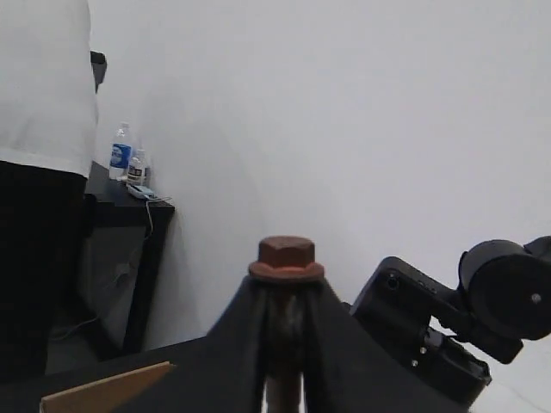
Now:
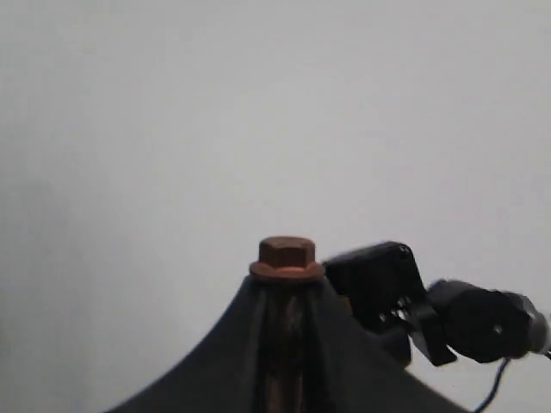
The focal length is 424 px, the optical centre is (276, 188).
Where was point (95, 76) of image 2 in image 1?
out of view
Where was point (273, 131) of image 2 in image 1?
out of view
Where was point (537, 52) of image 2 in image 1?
out of view
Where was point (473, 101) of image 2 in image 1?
out of view
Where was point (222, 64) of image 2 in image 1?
out of view
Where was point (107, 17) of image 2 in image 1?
out of view
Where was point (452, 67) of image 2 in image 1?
out of view
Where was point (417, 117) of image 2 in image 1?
out of view
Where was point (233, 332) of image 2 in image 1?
on the gripper
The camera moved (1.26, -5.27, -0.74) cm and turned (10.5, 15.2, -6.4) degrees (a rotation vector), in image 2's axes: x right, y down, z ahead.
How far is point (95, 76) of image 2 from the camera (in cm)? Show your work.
In image 1: out of view, so can't triangulate
Depth by eye ≈ 55.1 cm
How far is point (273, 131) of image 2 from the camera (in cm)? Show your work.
In image 1: out of view, so can't triangulate
Depth by eye ≈ 56.3 cm
